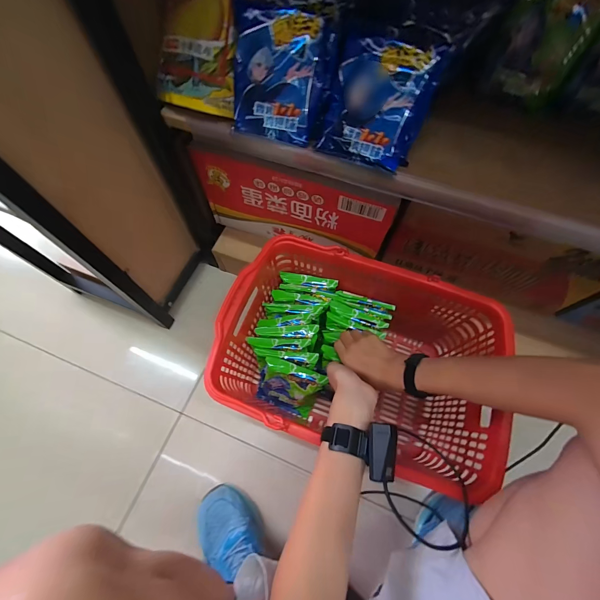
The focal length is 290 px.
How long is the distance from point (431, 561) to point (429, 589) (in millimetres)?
26

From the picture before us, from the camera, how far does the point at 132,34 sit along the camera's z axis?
43.5 centimetres

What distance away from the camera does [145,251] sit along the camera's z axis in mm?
605

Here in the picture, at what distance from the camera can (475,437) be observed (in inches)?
19.42

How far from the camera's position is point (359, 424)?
0.412m

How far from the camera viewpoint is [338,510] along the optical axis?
0.363 metres

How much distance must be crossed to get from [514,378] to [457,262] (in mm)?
362

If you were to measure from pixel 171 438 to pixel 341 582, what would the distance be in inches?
18.01

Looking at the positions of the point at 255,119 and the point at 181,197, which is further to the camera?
the point at 181,197

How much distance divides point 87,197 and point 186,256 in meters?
0.291

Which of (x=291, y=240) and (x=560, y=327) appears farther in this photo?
(x=560, y=327)

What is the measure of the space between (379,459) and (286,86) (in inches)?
19.99

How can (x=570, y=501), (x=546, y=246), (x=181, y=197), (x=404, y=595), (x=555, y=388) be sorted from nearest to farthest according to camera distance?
(x=570, y=501) < (x=555, y=388) < (x=404, y=595) < (x=546, y=246) < (x=181, y=197)

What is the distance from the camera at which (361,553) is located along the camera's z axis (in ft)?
1.816

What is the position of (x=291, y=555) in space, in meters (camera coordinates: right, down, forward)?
(-0.010, 0.293, 0.335)

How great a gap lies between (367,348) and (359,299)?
0.151 metres

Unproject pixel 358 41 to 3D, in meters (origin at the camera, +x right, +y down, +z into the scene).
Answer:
(0.074, -0.325, 0.368)

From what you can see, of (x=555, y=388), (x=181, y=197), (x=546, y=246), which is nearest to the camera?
(x=555, y=388)

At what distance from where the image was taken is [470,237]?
0.556 m

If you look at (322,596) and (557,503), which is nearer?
(557,503)

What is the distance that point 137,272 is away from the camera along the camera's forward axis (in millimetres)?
600

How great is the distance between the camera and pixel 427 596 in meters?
0.341

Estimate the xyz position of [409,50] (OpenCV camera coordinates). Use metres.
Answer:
(0.132, -0.299, 0.349)
